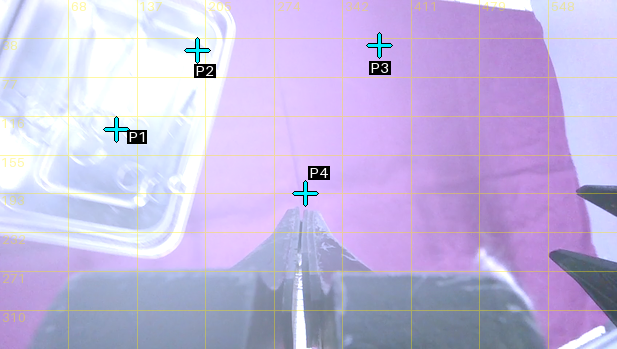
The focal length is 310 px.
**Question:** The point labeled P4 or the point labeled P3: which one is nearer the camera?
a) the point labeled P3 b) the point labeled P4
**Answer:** b)

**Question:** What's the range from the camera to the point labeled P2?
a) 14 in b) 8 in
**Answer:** a)

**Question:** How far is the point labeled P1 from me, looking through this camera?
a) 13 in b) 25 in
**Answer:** a)

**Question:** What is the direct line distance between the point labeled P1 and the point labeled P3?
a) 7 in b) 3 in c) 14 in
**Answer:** c)

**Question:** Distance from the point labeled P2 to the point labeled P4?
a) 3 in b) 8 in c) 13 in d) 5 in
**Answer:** b)

